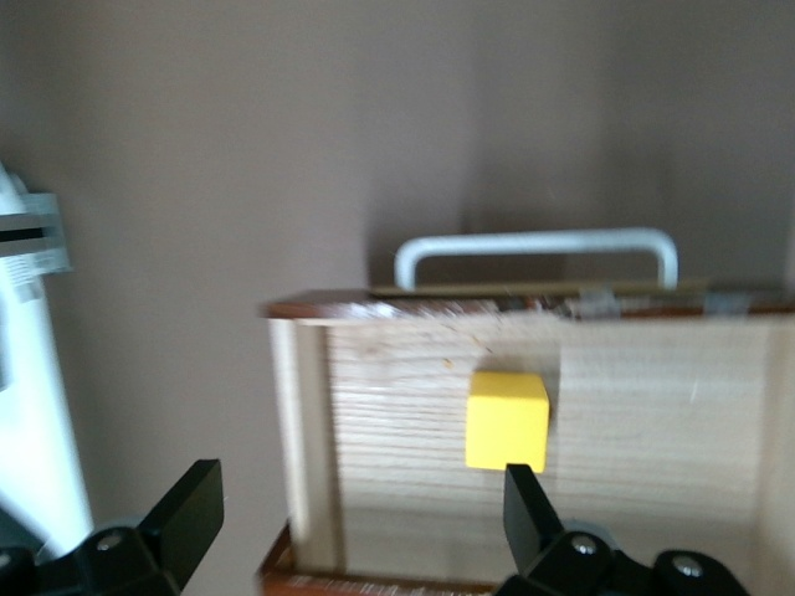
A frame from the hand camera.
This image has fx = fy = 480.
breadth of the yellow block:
4.9 cm
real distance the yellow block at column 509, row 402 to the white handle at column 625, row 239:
12.0 cm
